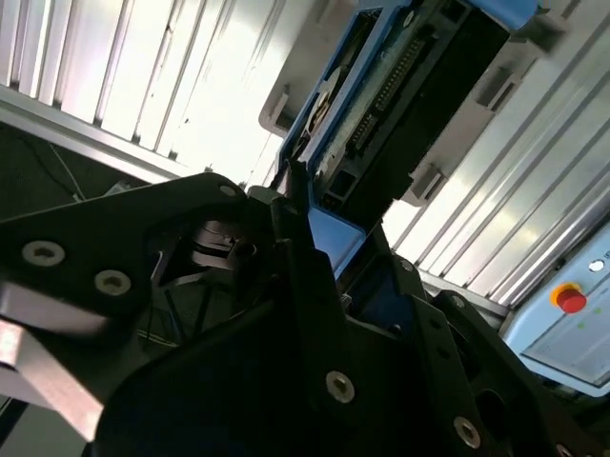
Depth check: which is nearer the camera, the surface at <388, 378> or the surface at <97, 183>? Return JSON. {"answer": "surface at <388, 378>"}
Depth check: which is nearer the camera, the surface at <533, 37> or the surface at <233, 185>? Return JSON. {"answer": "surface at <233, 185>"}
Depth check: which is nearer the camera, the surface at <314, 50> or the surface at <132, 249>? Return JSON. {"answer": "surface at <132, 249>"}
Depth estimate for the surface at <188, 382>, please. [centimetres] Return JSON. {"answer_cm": 6.2}
